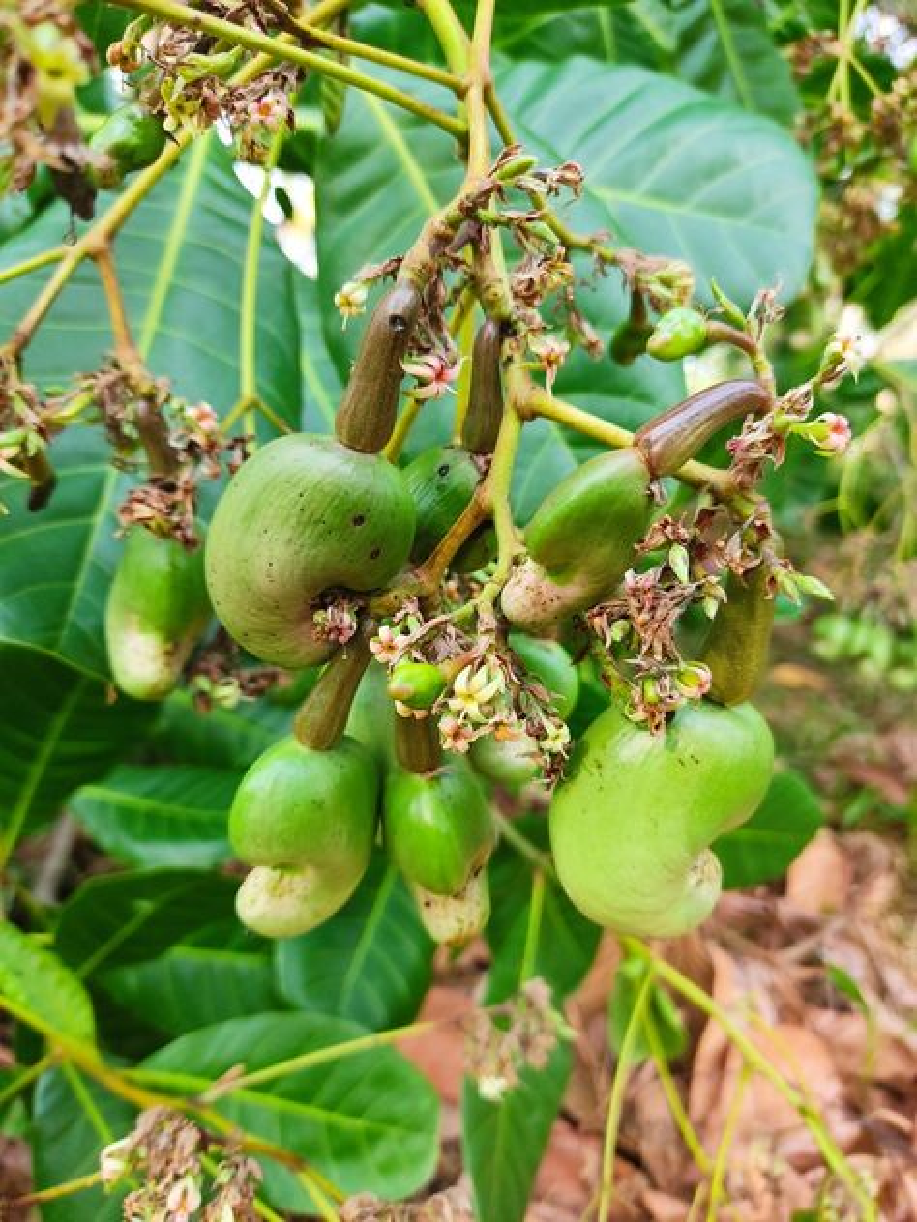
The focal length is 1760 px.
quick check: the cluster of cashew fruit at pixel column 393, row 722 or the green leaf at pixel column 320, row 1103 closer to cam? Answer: The cluster of cashew fruit
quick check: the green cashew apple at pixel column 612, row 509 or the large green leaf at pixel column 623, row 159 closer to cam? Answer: The green cashew apple
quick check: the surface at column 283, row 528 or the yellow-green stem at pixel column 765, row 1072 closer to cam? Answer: The surface at column 283, row 528
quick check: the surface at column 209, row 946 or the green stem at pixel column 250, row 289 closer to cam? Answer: The green stem at pixel column 250, row 289
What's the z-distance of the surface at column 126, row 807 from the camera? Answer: 45.7 centimeters
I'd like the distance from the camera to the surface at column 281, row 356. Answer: 38.8 centimeters
